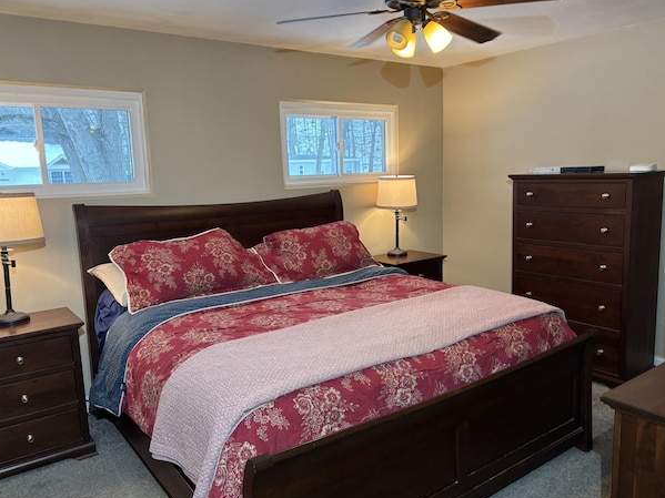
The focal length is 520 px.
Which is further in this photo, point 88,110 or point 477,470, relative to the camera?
point 88,110

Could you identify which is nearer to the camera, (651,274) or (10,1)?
(10,1)

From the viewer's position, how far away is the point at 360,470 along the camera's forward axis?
69.7 inches

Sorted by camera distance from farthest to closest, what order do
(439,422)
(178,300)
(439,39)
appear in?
(178,300) → (439,39) → (439,422)

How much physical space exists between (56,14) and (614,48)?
355cm

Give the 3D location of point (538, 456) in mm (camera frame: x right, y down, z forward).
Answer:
(963, 968, 2400)

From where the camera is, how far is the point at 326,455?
1658 millimetres

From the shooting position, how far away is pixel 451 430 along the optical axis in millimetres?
2042

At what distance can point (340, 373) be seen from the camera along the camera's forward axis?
1.83 m

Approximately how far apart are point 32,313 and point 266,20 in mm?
2189

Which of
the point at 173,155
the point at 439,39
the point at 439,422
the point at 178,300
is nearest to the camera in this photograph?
the point at 439,422

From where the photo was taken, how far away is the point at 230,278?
3.10m

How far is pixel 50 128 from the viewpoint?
3148mm

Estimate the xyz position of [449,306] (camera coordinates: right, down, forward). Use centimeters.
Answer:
(58, 29, 258)

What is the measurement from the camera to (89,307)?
3.17m

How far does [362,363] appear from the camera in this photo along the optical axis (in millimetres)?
1904

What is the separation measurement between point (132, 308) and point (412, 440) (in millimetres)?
1658

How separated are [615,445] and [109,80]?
3218mm

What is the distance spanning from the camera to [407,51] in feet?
8.40

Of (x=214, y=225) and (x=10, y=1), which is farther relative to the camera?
(x=214, y=225)

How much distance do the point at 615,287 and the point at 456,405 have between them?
1843 mm

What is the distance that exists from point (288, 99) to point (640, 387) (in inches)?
126

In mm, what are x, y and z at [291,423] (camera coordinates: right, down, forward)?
(-134, 569, 1689)
